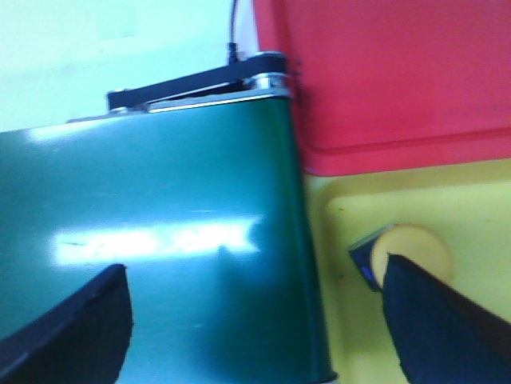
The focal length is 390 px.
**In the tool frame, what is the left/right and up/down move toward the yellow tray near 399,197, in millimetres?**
97 mm right; 31 mm down.

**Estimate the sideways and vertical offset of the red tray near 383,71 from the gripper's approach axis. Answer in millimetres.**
91 mm right; 47 mm up.

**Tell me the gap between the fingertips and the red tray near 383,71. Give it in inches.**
Roughly 8.5 in.

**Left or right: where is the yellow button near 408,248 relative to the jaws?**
Right.

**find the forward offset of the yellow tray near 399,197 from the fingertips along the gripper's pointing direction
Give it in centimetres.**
Roughly 14.5 cm.

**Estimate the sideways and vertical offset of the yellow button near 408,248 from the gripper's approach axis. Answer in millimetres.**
74 mm right; 26 mm down.

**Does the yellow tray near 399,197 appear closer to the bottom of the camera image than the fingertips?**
No.

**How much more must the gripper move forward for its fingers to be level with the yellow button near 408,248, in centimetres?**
Roughly 6.9 cm.

